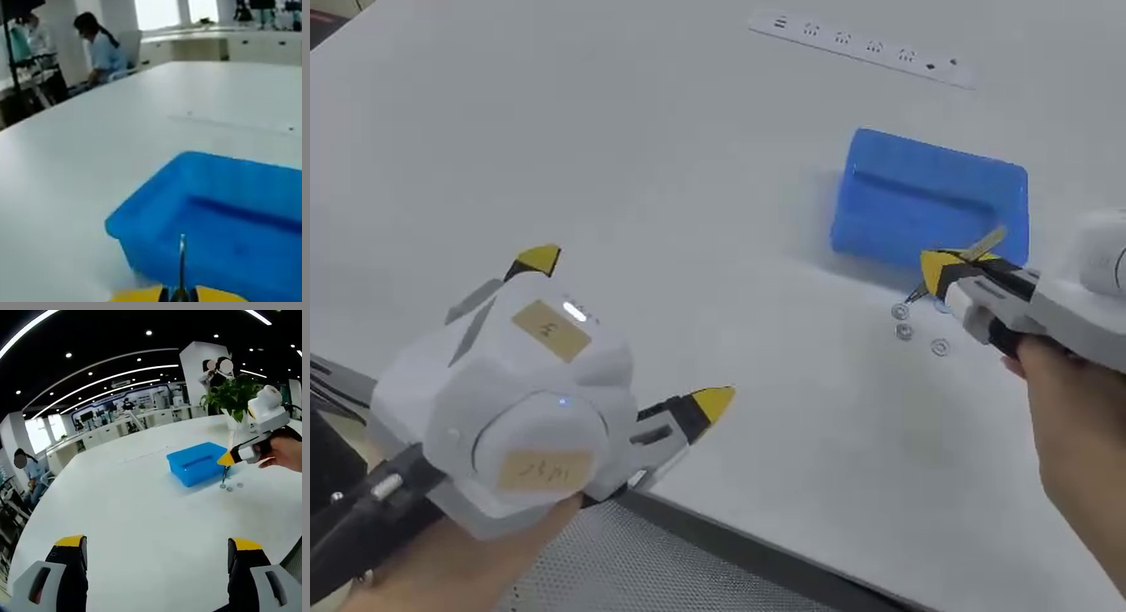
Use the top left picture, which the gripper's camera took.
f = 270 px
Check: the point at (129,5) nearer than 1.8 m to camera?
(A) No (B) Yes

A

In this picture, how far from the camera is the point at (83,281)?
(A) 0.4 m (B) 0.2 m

B

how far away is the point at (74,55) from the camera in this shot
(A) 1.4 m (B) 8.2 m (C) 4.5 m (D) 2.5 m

C

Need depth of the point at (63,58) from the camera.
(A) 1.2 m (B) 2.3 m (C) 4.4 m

C

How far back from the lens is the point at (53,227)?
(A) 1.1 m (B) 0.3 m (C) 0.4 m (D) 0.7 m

B

